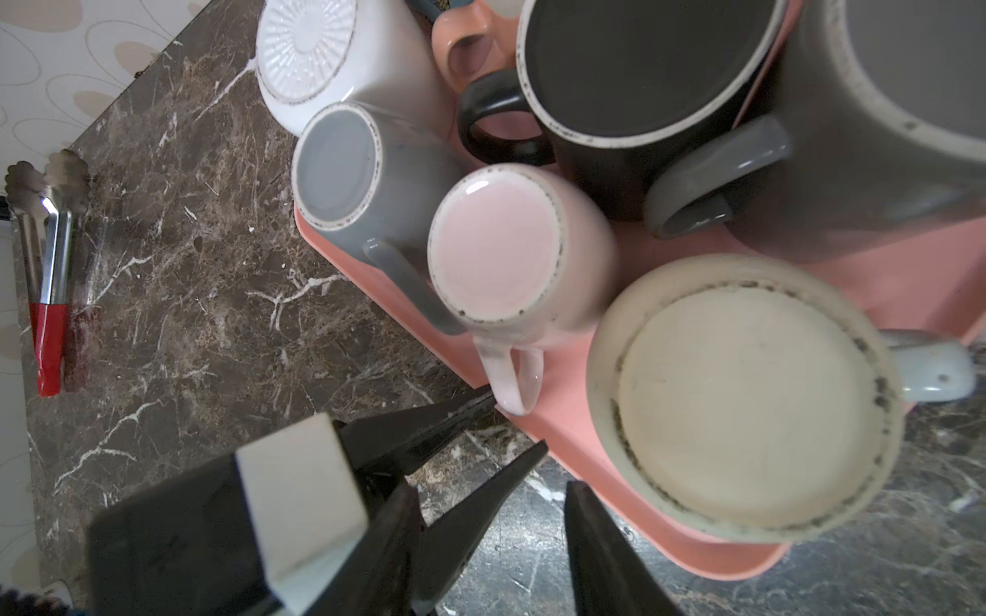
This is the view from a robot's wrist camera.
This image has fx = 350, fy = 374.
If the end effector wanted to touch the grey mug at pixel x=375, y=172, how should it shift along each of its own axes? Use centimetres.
You'd move 4.6cm left, 6.9cm up and 8.7cm forward.
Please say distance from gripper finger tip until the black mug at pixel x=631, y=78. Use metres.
The gap is 0.127m.
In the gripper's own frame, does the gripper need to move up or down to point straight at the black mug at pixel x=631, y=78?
Move the gripper up.
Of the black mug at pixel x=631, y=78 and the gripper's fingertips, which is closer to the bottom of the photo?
The gripper's fingertips are nearer the bottom of the photo than the black mug at pixel x=631, y=78.
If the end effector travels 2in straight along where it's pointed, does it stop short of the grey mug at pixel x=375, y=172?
yes
